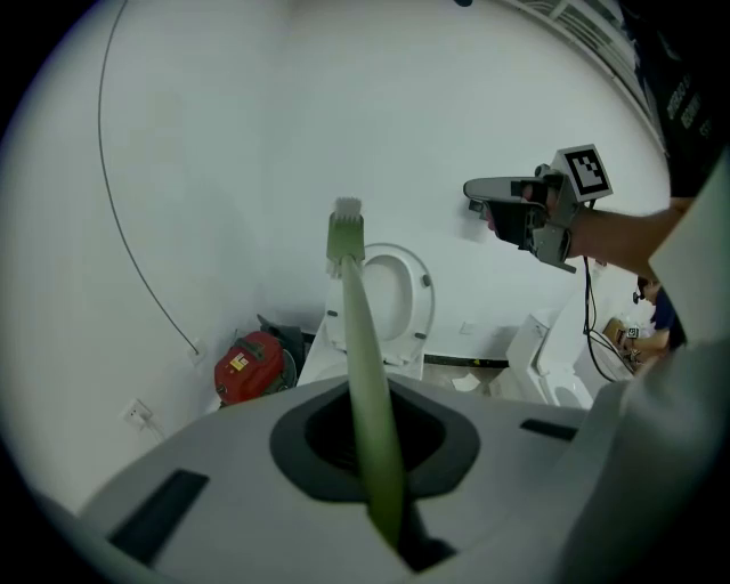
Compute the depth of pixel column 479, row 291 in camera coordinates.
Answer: I'd say 869 mm.
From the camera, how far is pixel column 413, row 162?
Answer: Somewhere near 640 mm.
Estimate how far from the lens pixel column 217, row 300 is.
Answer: Somewhere near 563 mm.
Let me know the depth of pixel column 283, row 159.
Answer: It's about 665 mm away.
